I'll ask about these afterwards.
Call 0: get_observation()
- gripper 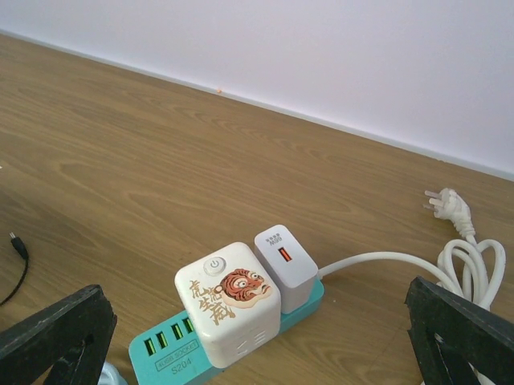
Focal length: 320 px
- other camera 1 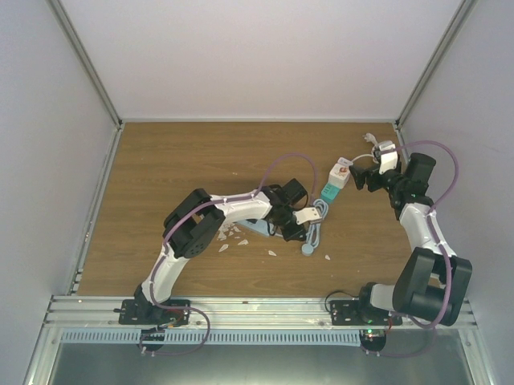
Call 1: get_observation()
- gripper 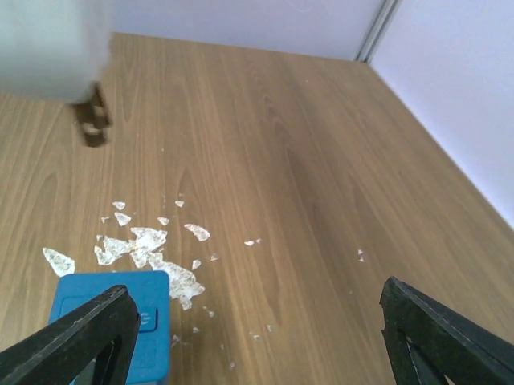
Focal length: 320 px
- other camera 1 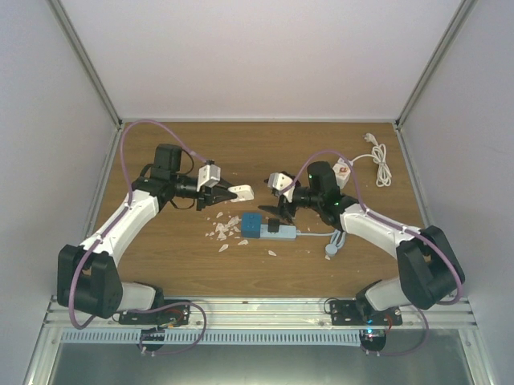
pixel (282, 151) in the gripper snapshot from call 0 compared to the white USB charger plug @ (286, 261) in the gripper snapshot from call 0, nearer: The white USB charger plug @ (286, 261) in the gripper snapshot from call 0.
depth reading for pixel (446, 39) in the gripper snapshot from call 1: 54.8 cm.
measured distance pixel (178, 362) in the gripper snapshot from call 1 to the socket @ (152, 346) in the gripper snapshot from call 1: 8.8 cm.
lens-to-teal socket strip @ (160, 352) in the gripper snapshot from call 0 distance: 22.9 cm.
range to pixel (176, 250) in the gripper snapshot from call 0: 32.0 cm.
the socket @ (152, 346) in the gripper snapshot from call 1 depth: 15.9 cm.
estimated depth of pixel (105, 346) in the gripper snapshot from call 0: 9.0 cm.
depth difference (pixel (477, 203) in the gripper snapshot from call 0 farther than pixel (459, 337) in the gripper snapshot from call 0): 30.1 cm.
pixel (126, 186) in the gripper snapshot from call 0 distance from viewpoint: 37.4 cm.
